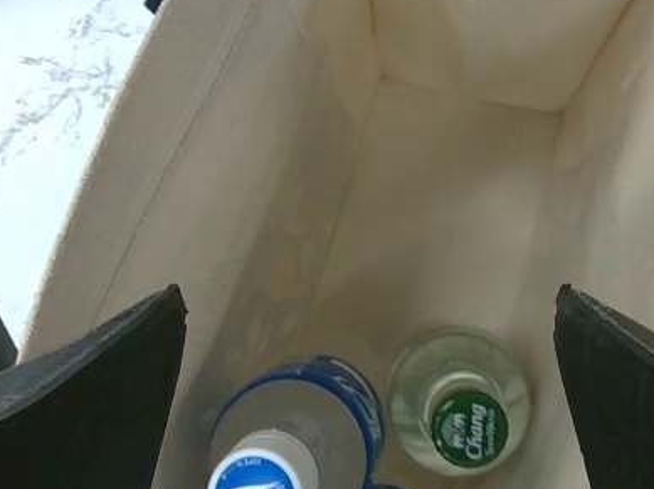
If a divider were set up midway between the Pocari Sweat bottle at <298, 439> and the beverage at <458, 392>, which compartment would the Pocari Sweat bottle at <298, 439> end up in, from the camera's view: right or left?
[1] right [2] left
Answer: [2] left
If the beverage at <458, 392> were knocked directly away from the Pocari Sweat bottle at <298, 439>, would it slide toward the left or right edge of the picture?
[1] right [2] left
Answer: [1] right
